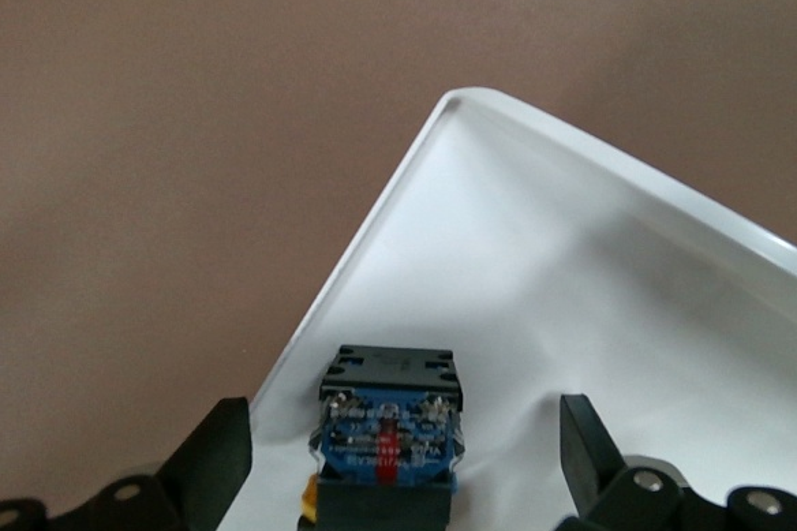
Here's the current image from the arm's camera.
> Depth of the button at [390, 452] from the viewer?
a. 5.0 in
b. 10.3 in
a.
